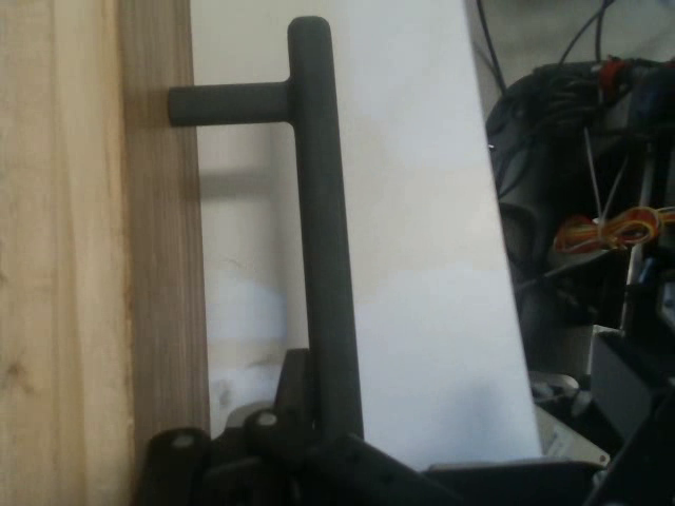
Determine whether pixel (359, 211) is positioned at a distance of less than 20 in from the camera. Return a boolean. true
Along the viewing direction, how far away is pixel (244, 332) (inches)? approx. 10.8 in
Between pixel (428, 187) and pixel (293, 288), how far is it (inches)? approx. 3.0 in
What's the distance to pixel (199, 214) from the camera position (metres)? approx. 0.275 m
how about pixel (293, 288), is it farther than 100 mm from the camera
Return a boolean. true
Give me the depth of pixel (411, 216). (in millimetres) approx. 283 mm
